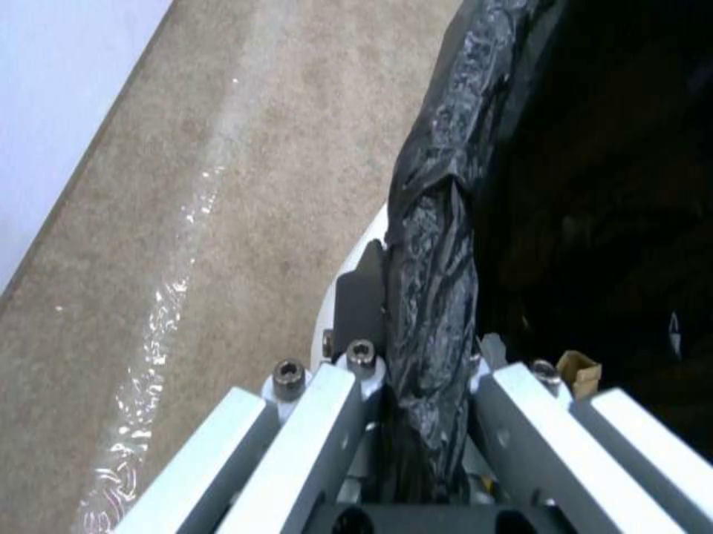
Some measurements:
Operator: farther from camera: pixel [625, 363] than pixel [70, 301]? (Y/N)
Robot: N
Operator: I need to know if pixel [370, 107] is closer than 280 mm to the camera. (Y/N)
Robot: N
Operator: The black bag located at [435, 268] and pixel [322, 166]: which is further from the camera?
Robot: pixel [322, 166]
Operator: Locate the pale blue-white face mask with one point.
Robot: not in frame
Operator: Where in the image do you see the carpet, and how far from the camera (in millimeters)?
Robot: [222, 185], 539 mm
